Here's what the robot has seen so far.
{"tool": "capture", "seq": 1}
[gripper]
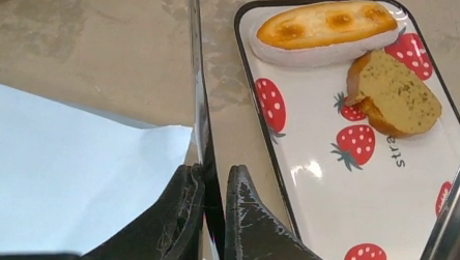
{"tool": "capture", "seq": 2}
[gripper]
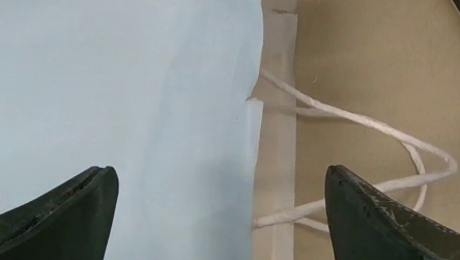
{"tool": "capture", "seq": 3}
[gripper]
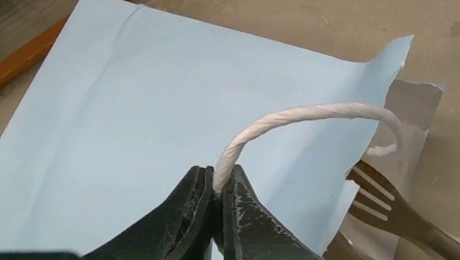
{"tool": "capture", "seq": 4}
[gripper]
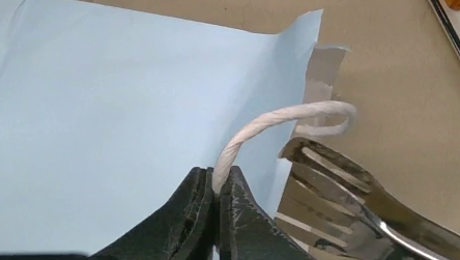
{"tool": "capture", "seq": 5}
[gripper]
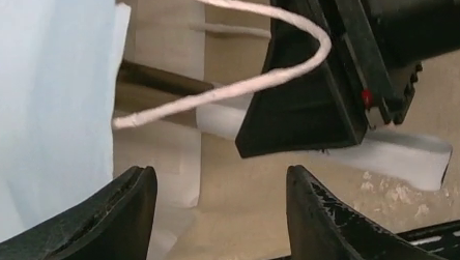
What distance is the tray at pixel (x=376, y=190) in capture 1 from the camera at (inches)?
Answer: 19.6 inches.
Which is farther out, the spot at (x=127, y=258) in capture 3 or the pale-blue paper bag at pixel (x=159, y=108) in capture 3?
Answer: The pale-blue paper bag at pixel (x=159, y=108) in capture 3.
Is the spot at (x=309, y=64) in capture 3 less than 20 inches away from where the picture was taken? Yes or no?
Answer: Yes
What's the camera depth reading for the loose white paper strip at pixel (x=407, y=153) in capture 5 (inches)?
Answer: Somewhere near 8.9 inches.
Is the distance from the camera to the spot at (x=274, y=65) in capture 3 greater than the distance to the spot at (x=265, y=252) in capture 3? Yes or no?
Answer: Yes
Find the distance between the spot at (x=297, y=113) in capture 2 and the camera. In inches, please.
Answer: Depth: 12.6 inches.
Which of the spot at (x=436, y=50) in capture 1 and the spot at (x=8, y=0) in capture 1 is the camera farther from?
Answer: The spot at (x=436, y=50) in capture 1 is further.
